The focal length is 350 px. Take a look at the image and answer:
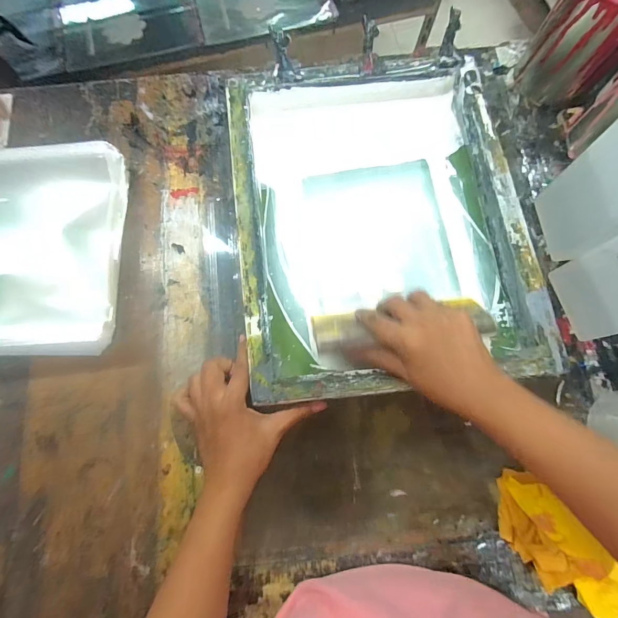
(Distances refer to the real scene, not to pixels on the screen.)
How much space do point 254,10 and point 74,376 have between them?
45.63 inches

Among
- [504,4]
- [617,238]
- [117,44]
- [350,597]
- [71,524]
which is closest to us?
[350,597]

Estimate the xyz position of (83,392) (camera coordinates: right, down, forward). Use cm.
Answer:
(-27.7, 10.3, 42.8)

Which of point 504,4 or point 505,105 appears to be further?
point 504,4

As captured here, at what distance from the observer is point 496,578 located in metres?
0.37

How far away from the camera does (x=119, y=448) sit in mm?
411

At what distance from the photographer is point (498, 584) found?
0.37 meters

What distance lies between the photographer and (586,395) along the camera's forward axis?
41.2 centimetres

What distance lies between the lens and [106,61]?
0.97 metres

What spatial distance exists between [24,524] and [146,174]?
45.9 cm

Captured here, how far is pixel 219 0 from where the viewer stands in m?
1.04

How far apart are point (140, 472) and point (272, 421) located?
17.2cm

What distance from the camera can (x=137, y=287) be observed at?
0.46 m

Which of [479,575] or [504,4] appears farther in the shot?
[504,4]

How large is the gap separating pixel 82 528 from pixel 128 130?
20.92 inches

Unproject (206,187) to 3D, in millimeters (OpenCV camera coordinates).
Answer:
(-146, -173, 496)

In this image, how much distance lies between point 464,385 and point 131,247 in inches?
17.33

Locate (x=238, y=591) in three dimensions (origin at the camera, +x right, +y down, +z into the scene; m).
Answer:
(-0.076, 0.302, 0.372)

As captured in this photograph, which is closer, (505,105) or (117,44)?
(505,105)

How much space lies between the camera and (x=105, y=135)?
52.0 cm

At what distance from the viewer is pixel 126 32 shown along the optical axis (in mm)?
1014

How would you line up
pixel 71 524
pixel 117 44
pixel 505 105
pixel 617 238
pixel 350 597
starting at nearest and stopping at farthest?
pixel 350 597 → pixel 617 238 → pixel 71 524 → pixel 505 105 → pixel 117 44

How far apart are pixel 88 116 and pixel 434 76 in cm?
52.0
